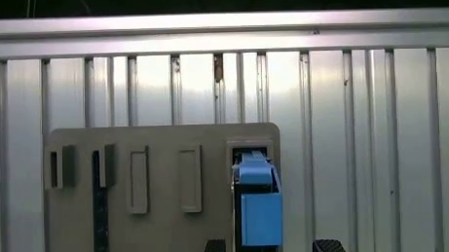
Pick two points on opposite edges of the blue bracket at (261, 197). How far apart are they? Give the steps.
Physical size ≈ 2.0 cm
Edges: (240, 199), (280, 197)
Size in pixels = √((280 - 240)² + (199 - 197)²) = 40 px
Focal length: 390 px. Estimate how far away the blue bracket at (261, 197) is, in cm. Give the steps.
Distance from the camera = focal length × physical size / size in pixels = 390 × 2.0 / 40 = 19.5 cm
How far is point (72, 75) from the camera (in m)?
0.355
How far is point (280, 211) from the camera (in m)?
0.196
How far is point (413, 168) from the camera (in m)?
0.359
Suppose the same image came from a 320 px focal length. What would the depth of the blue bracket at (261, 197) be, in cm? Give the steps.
Distance from the camera = focal length × physical size / size in pixels = 320 × 2.0 / 40 = 16.0 cm
